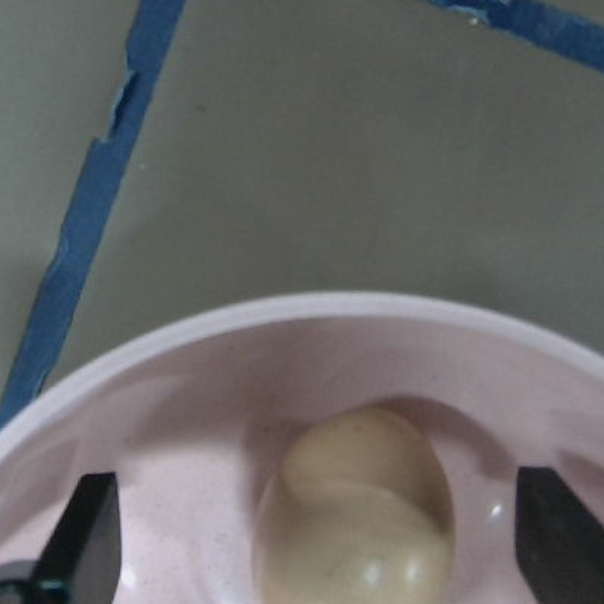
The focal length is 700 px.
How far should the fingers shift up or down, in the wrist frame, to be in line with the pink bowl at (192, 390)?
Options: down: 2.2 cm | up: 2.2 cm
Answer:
up: 2.2 cm
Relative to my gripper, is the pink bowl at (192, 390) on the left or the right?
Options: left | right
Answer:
left
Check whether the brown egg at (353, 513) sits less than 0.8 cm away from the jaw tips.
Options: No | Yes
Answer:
No
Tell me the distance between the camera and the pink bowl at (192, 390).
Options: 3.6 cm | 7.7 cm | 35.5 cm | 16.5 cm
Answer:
16.5 cm
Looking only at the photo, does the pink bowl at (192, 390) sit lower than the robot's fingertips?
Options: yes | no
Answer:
no
